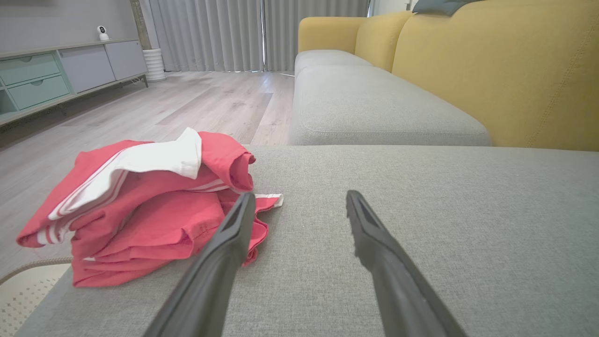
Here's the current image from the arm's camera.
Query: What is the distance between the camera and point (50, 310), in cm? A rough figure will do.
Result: 19 centimeters
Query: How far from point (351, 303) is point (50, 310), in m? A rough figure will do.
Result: 0.27 meters
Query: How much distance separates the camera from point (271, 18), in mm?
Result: 3140 millimeters
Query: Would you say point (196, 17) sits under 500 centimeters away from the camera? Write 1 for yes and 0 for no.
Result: 1
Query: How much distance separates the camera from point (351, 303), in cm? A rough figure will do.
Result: 19 centimeters
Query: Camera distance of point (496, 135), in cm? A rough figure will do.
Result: 65 centimeters
